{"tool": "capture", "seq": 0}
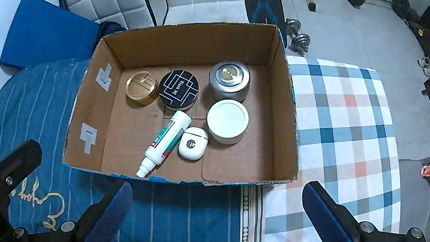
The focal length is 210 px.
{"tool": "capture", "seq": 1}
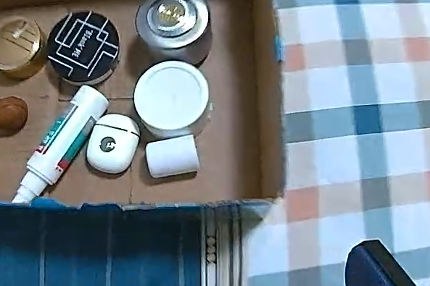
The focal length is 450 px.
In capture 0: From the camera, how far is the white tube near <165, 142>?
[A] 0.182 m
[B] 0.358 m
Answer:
B
